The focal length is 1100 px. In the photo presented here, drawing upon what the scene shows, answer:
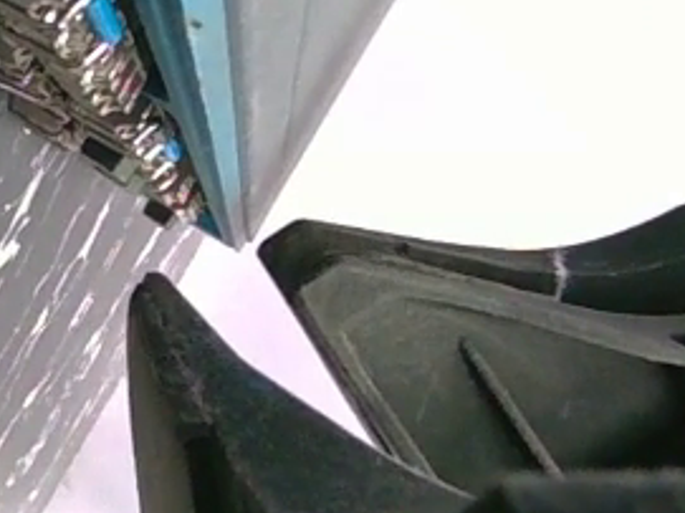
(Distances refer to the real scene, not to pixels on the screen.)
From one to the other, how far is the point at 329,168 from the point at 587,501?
2.369ft

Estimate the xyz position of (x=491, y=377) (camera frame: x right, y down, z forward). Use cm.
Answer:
(2.8, 2.4, 23.5)

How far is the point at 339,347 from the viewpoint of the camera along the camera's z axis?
0.732 ft

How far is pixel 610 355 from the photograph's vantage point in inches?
9.64

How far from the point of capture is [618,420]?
9.77 inches

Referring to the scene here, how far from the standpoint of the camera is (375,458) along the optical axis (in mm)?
88

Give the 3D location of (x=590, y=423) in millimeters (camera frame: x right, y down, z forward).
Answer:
(48, 33, 246)

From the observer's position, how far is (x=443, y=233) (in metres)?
0.76

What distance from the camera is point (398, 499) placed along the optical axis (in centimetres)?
7.8

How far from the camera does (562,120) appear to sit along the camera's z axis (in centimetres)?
74.9

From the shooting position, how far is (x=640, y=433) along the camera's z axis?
0.821ft

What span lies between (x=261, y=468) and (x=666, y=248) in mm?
217

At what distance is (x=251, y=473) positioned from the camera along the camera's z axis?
8.1 centimetres

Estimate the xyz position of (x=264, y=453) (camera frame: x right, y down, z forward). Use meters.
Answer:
(-0.006, 0.015, 0.087)
